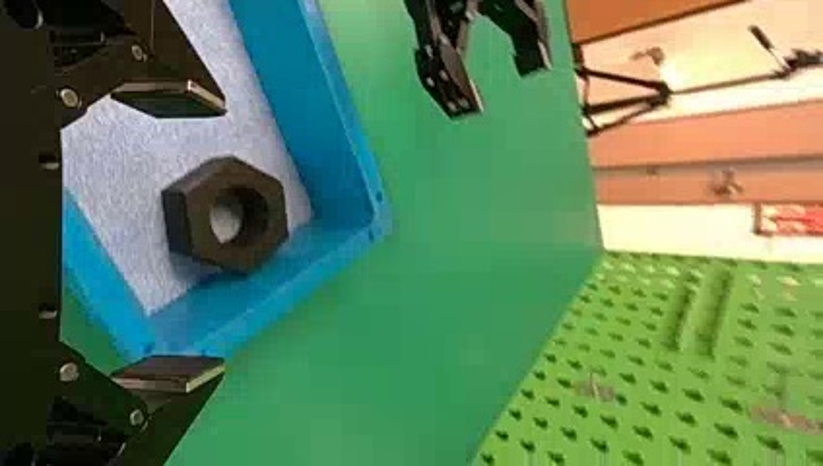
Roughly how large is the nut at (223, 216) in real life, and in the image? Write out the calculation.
Actual span ≈ 8.5 cm
Edges: (208, 263), (242, 161)
Span in pixels = √((242 - 208)² + (263 - 161)²) = 108 px
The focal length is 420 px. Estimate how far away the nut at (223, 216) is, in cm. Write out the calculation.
Depth = focal length · actual span / span in pixels = 420 · 8.5 / 108 = 33.1 cm
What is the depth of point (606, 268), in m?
1.043
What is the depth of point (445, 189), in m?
0.619
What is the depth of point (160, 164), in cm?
33.6
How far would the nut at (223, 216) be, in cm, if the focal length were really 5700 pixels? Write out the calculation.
Depth = focal length · actual span / span in pixels = 5700 · 8.5 / 108 = 448.6 cm
